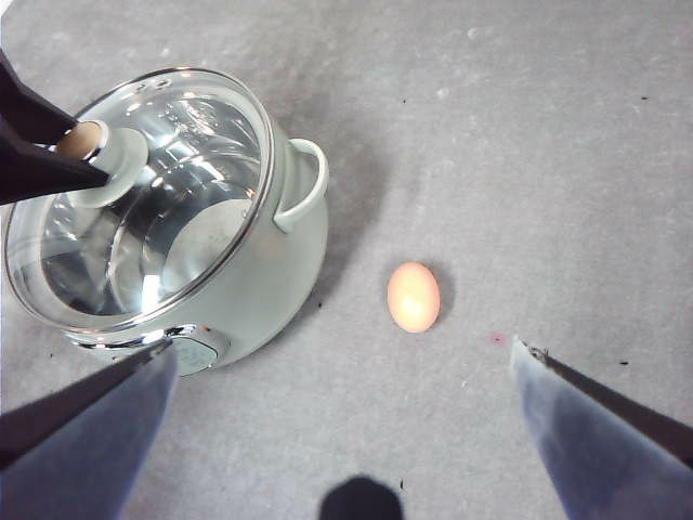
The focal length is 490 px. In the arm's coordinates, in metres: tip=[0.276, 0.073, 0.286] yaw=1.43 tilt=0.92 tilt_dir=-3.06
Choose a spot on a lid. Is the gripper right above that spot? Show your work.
Lid: pixel (90, 268)
Spot straight below the gripper: (452, 469)
Error right in the picture ≈ -0.301 m
Error up in the picture ≈ 0.166 m
Picture right, in the arm's axes = (cos(yaw), sin(yaw)) = (cos(1.43), sin(1.43)) = (0.140, 0.990)
Picture up, in the arm's axes = (-sin(yaw), cos(yaw)) = (-0.990, 0.140)
Move = error right × picture right + error up × picture up = -0.301 × (0.140, 0.990) + 0.166 × (-0.990, 0.140) = (-0.206, -0.275) m
Goal = tip + move = (0.276, 0.073) + (-0.206, -0.275) = (0.070, -0.202) m
Length of the move = √((-0.206)² + (-0.275)²) = 0.344 m
Lined up (within 0.02 m)? 0.344 ≥ 0.02, so no
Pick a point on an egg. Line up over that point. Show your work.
Egg: pixel (413, 287)
Spot straight below the gripper: (452, 469)
Error right in the picture ≈ -0.015 m
Error up in the picture ≈ 0.129 m
Picture right, in the arm's axes = (cos(yaw), sin(yaw)) = (cos(1.43), sin(1.43)) = (0.140, 0.990)
Picture up, in the arm's axes = (-sin(yaw), cos(yaw)) = (-0.990, 0.140)
Move = error right × picture right + error up × picture up = -0.015 × (0.140, 0.990) + 0.129 × (-0.990, 0.140) = (-0.130, 0.003) m
Goal = tip + move = (0.276, 0.073) + (-0.130, 0.003) = (0.146, 0.076) m
Length of the move = √((-0.130)² + 0.003²) = 0.130 m
Already lined up (within 0.02 m)? 0.130 ≥ 0.02, so no
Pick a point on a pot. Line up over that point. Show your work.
Pot: pixel (196, 251)
Spot straight below the gripper: (452, 469)
Error right in the picture ≈ -0.226 m
Error up in the picture ≈ 0.196 m
Picture right, in the arm's axes = (cos(yaw), sin(yaw)) = (cos(1.43), sin(1.43)) = (0.140, 0.990)
Picture up, in the arm's axes = (-sin(yaw), cos(yaw)) = (-0.990, 0.140)
Move = error right × picture right + error up × picture up = -0.226 × (0.140, 0.990) + 0.196 × (-0.990, 0.140) = (-0.226, -0.196) m
Goal = tip + move = (0.276, 0.073) + (-0.226, -0.196) = (0.050, -0.123) m
Length of the move = √((-0.226)² + (-0.196)²) = 0.299 m
Already lined up (within 0.02 m)? 0.299 ≥ 0.02, so no
